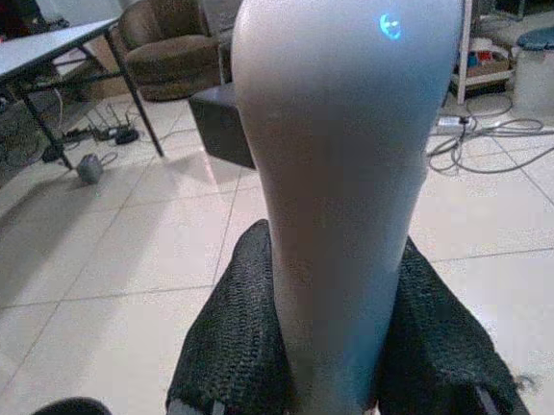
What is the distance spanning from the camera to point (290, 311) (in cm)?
5.9

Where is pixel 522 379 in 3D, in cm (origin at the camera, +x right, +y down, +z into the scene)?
(48.8, 34.3, 76.0)

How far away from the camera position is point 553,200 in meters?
1.123

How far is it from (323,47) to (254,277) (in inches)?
1.49

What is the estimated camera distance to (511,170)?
50.17 inches

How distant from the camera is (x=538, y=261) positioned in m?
0.966

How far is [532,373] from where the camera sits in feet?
2.519

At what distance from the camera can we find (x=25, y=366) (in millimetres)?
1035

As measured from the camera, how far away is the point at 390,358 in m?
0.067

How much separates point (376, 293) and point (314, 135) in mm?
24

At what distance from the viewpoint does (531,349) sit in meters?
0.803

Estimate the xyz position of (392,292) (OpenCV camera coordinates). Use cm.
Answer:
(1.8, 1.3, 5.9)

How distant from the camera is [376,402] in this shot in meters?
0.075

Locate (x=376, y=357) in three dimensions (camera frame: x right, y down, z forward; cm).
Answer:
(1.7, 2.5, 6.4)
